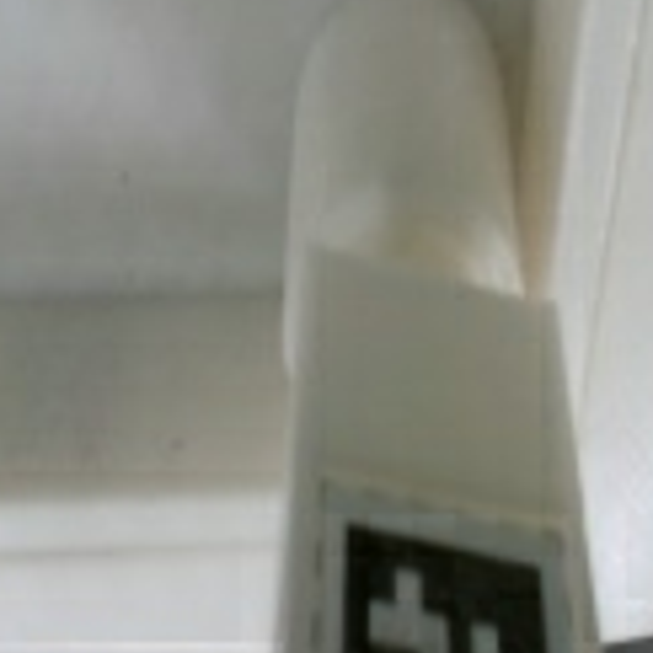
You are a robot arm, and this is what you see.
(1) what is distance of pixel (56, 339) to the camera
Solution: About 148 mm
(2) what is distance of pixel (93, 216) to the camera
Solution: About 144 mm
(3) what is distance of pixel (168, 479) to the camera
Solution: About 136 mm
